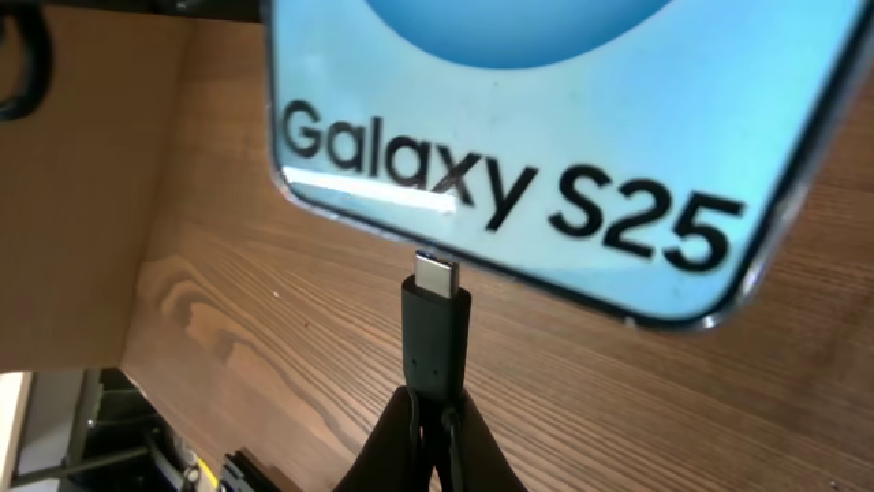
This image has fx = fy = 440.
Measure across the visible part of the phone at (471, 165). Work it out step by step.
Physical size ≈ 7.1 cm
Endpoints: (275, 165), (815, 165)
Size in pixels = 815 - 275 = 540 px
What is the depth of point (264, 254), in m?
0.545
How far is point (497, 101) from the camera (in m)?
0.054
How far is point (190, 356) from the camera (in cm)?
63.0
